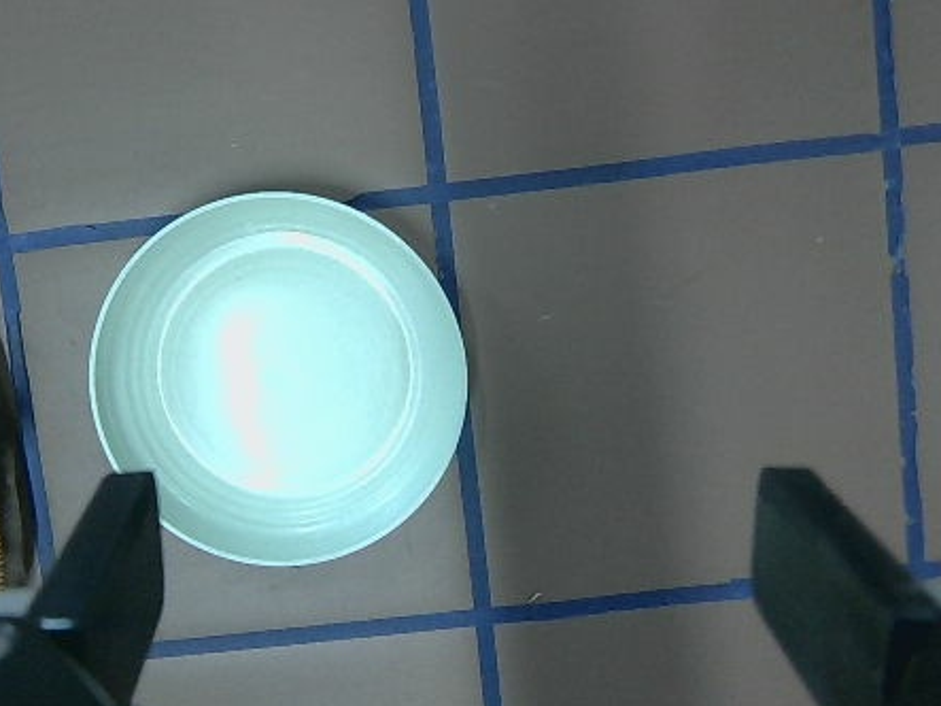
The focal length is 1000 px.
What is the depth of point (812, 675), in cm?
12.6
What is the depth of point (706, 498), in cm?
54.0
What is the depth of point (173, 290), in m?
0.523
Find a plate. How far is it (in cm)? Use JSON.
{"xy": [279, 360], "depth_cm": 53.0}
